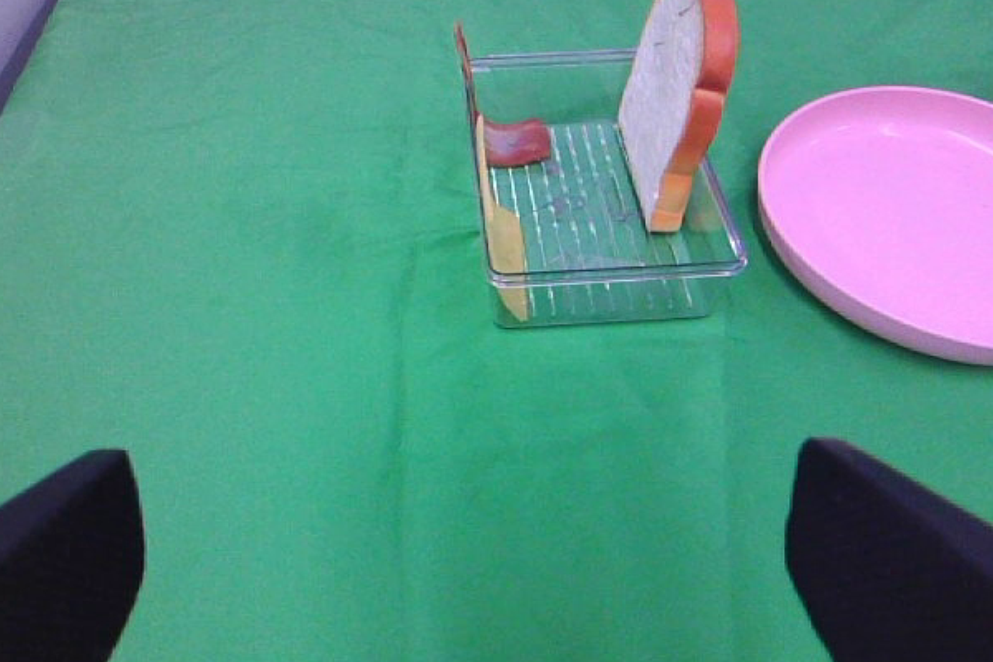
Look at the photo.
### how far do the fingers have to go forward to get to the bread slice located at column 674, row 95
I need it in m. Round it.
Roughly 0.35 m.

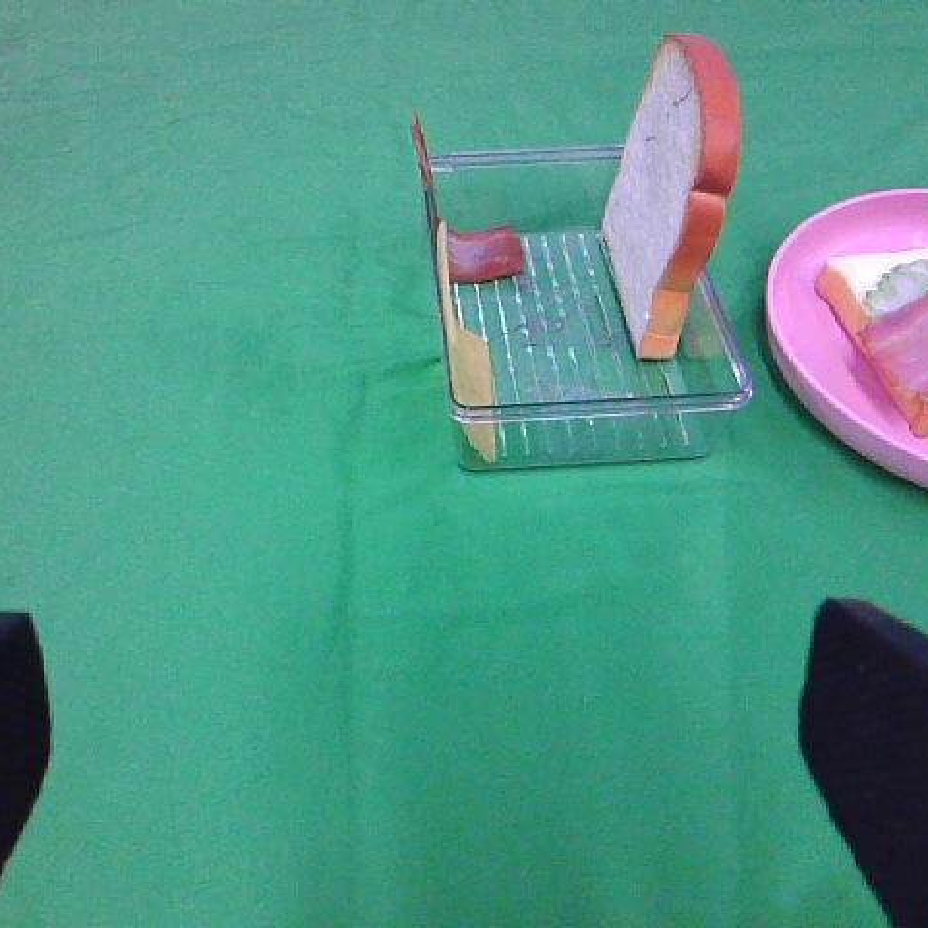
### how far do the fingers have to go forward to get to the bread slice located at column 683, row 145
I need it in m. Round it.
Roughly 0.34 m.

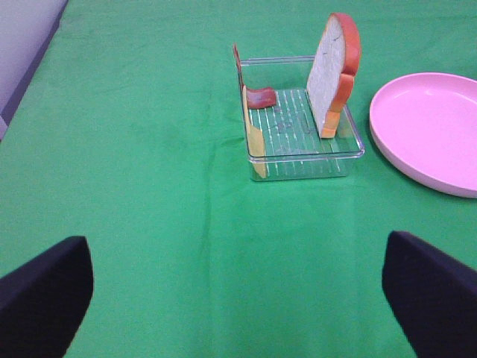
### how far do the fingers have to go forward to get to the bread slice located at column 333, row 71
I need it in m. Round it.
Roughly 0.34 m.

